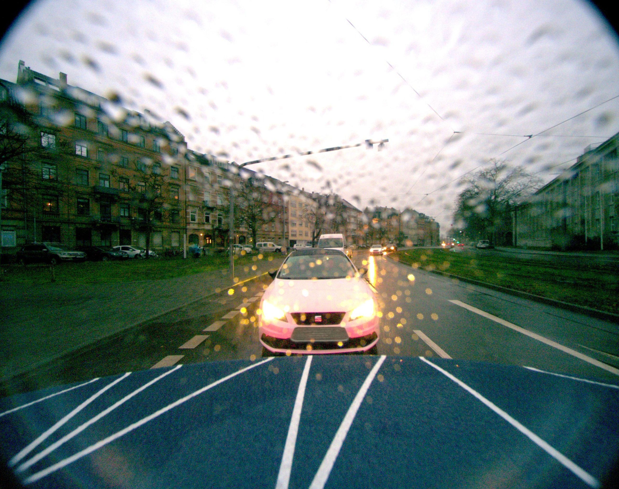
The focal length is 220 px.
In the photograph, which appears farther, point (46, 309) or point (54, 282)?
point (54, 282)

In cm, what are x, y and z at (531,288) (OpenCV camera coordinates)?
(685, 130, 674)

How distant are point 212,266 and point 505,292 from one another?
649 inches

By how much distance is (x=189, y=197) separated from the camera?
36.7 meters

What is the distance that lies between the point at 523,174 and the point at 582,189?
9478mm

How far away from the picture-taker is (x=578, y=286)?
714cm

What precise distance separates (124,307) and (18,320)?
5.79 feet

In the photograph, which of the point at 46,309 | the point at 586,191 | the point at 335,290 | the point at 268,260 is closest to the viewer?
the point at 335,290

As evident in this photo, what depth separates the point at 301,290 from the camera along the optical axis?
11.6 feet

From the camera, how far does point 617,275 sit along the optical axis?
29.9 ft

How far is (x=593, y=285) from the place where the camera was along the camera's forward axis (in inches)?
284

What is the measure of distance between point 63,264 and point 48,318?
16043 mm

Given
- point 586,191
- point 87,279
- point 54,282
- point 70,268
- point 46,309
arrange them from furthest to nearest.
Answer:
point 586,191, point 70,268, point 87,279, point 54,282, point 46,309

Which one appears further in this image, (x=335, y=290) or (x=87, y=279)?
(x=87, y=279)

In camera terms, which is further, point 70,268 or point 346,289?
point 70,268

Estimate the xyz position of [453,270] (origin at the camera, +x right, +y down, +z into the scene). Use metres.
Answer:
(7.70, 1.25, 11.69)

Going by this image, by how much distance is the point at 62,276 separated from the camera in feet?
36.3

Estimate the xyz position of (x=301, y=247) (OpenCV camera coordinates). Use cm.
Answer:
(-180, 16, 4299)

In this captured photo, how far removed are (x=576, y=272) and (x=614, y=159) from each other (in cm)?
2834

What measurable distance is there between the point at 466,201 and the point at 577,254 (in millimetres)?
23306

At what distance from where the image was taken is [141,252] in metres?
19.3

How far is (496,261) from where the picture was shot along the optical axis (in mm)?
16275

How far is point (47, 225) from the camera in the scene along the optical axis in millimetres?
23911
